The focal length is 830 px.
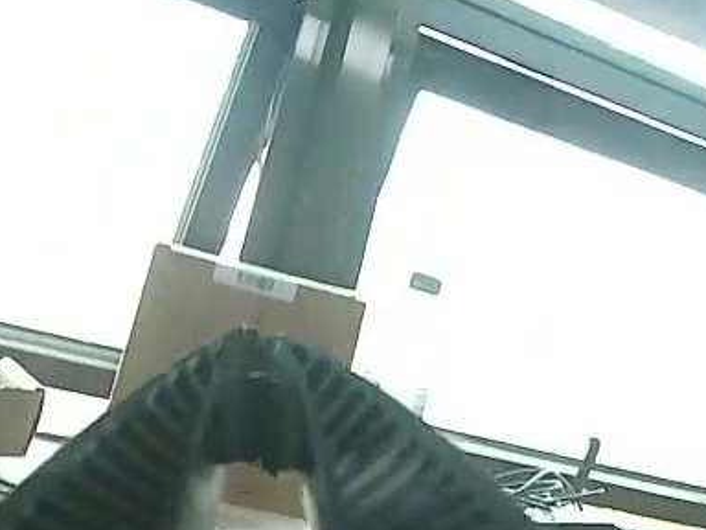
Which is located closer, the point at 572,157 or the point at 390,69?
the point at 390,69

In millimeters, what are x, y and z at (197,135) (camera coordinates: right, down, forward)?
(-165, -137, 866)

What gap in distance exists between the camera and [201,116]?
86.5 cm

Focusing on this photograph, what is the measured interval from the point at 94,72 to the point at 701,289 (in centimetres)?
79.7

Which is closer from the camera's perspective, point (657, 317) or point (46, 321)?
point (46, 321)

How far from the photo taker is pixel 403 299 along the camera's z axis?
2.986 feet

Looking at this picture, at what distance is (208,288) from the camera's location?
2.175 feet

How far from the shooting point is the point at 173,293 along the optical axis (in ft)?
2.151

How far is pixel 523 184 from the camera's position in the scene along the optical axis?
1.005 meters

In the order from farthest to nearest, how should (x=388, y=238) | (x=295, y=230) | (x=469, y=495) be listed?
(x=388, y=238)
(x=295, y=230)
(x=469, y=495)

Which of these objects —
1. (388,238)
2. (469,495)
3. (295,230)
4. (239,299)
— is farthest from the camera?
(388,238)

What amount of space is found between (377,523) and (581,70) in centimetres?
95.0

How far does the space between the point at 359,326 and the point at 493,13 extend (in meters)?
0.431

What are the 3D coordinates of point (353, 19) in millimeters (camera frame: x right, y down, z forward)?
(1, -245, 810)

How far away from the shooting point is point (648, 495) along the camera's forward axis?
42.11 inches

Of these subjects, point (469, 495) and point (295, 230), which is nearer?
point (469, 495)

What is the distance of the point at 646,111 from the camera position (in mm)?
1003

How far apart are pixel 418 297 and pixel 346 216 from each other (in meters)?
0.151

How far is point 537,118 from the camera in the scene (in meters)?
0.981

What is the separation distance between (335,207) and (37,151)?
1.015 feet

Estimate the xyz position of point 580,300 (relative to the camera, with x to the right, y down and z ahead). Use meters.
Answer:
(0.285, 0.044, 1.052)

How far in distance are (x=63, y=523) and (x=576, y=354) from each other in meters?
1.022

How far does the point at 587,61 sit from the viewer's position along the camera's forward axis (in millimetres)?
968
